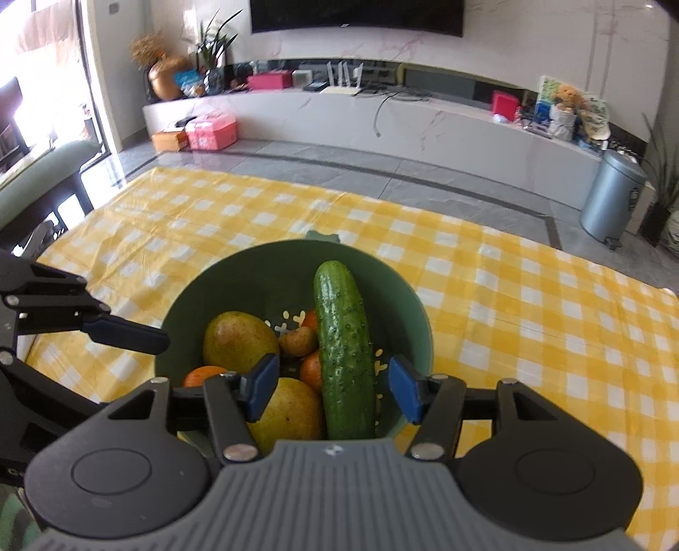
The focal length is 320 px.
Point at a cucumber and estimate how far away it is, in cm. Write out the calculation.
Position in the image: (346, 348)
Edge pixels: (319, 352), (372, 347)
Apparent size = sqrt((372 - 319)**2 + (352 - 347)**2) = 53 px
Real size ~ 3.7 cm
Depth = focal length * real size / apparent size = 320 * 3.7 / 53 = 22.3 cm
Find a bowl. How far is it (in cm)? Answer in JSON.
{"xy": [254, 280], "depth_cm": 28.0}
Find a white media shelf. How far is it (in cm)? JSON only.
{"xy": [382, 119], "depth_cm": 142.3}
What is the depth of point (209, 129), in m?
1.62
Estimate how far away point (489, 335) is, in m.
0.30
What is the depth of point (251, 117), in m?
1.68
